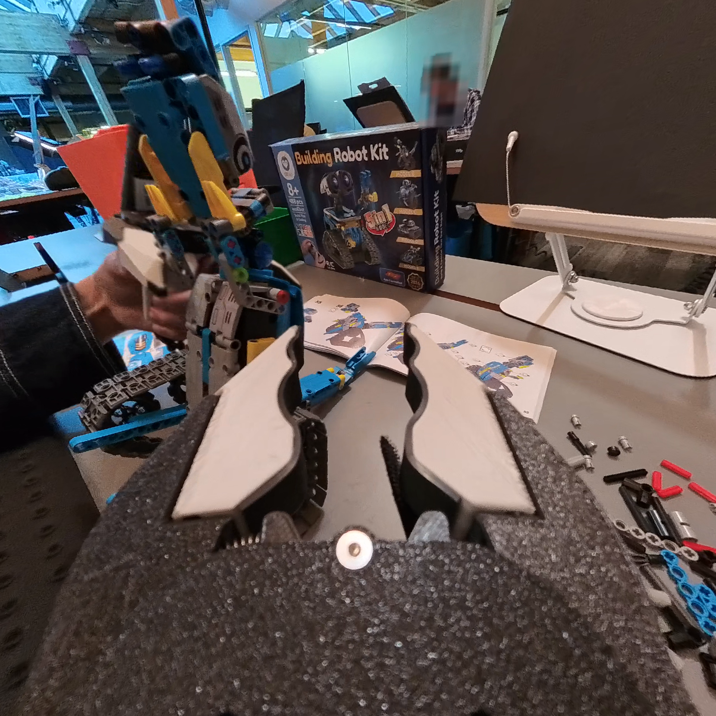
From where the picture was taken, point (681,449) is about 233 mm away.
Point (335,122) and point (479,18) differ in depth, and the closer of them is point (479,18).
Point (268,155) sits 1311 mm from the camera.
